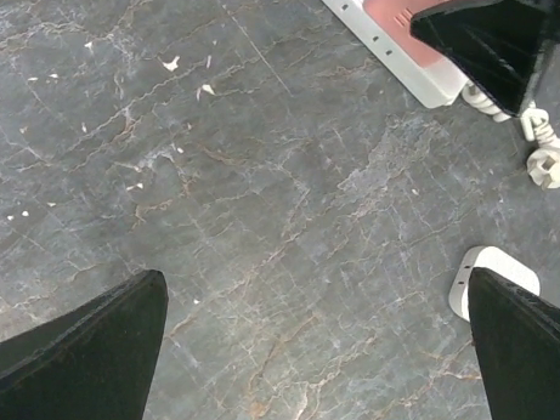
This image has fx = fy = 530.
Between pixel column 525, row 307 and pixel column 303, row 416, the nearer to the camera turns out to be pixel column 525, row 307.
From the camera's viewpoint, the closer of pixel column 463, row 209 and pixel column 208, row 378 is pixel column 208, row 378.
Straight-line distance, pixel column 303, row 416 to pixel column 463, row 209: 7.4 inches.
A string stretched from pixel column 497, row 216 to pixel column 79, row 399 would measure 14.2 inches.
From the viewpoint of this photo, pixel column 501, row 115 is 15.2 inches away.
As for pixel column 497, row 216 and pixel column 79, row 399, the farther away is pixel column 497, row 216.
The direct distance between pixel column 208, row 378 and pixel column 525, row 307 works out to 9.5 inches.
